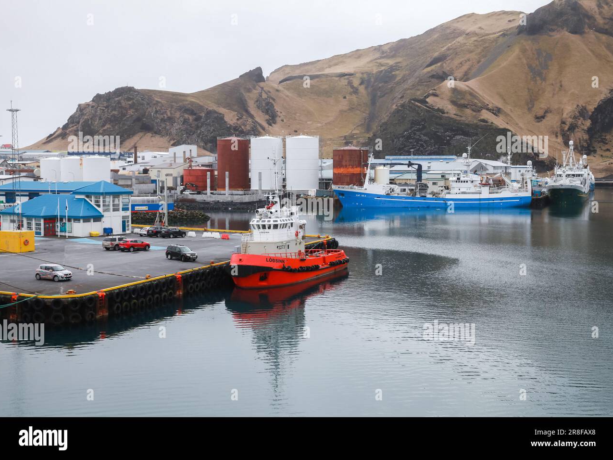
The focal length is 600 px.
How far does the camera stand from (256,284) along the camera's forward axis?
4507cm

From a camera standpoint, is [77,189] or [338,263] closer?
[338,263]

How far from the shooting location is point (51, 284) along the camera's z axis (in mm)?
36081

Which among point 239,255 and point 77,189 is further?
point 77,189

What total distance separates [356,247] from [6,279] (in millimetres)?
39598

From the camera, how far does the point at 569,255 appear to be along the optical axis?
61.8m

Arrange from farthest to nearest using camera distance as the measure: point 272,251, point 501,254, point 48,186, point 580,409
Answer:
point 48,186, point 501,254, point 272,251, point 580,409

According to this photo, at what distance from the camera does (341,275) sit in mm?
51746

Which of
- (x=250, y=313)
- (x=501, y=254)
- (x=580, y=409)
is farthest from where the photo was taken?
(x=501, y=254)

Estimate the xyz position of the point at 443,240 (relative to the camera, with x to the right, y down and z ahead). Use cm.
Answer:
(1699, 134, 7485)

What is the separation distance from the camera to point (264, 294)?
44129 millimetres

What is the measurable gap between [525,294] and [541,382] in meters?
18.0

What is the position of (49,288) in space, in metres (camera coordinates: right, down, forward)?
(-14.91, 3.39, 35.08)

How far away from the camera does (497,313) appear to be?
1531 inches

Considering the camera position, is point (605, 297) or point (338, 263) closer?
point (605, 297)

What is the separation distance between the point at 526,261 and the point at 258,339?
34661 millimetres

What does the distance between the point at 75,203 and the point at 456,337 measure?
135ft

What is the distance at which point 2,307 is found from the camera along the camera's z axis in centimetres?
3355

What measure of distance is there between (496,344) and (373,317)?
7.91 meters

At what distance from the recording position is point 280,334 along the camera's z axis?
113 feet

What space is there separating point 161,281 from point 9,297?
9021 mm

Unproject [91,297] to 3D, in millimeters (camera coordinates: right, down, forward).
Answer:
(-12068, 3793, 33921)

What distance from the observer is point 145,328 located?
34.2m
